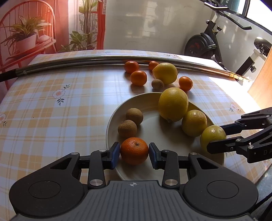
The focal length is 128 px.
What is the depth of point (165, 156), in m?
0.106
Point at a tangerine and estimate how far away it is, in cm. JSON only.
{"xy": [134, 150], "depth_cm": 13.8}
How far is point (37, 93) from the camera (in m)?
0.235
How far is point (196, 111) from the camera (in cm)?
19.3
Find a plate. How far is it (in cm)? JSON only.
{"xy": [149, 103], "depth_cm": 23.5}
